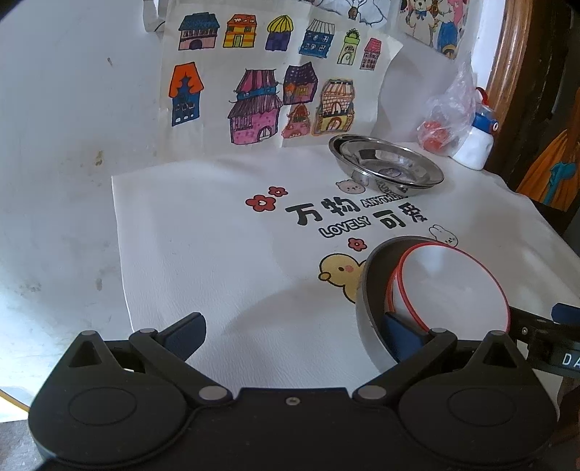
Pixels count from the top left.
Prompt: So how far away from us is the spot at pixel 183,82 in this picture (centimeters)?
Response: 26.3 cm

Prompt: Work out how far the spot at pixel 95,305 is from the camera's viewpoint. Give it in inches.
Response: 15.3 in

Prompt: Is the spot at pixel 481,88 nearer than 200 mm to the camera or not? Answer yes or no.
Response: No

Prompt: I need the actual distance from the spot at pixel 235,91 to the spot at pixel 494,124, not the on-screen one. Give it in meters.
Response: 0.549 m

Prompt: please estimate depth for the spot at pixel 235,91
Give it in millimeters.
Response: 308 mm

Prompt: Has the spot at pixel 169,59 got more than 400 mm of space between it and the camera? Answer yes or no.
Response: No

